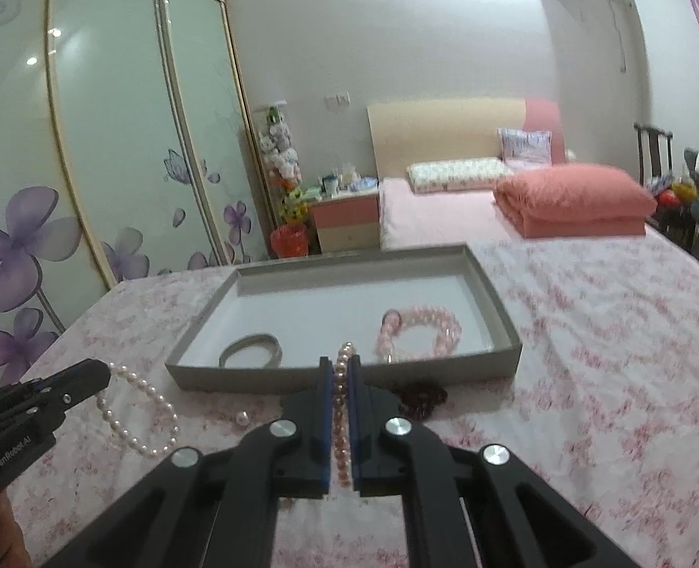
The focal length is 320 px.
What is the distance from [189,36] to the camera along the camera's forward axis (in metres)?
1.286

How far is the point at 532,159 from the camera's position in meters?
1.840

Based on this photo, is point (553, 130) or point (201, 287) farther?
point (553, 130)

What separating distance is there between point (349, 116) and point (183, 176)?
126.7 centimetres

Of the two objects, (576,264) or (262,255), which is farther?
(262,255)

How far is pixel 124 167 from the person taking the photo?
997 mm

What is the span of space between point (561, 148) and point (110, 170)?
9.178ft

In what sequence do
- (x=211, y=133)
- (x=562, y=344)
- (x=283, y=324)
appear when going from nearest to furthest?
1. (x=562, y=344)
2. (x=283, y=324)
3. (x=211, y=133)

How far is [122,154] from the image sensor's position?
3.225 ft

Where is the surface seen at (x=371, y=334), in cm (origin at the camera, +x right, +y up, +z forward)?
(2.2, -5.2, 32.2)

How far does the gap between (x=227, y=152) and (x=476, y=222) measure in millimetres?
1564

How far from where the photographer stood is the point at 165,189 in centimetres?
127.5

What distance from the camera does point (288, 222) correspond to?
7.499 feet

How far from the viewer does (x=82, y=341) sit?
0.403 meters

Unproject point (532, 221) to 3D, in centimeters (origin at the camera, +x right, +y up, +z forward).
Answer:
(73.2, 25.0, 109.4)

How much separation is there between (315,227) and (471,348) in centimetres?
206.5

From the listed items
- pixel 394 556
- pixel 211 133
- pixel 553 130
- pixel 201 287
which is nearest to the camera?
pixel 394 556

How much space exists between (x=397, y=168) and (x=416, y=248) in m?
1.929

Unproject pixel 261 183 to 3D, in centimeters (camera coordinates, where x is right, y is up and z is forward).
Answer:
(-68.1, 78.5, 231.5)

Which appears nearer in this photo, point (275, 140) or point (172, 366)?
point (172, 366)

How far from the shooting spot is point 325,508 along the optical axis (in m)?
0.169

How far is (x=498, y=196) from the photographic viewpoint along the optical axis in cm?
146.6

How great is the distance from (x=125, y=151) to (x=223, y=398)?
1282 millimetres
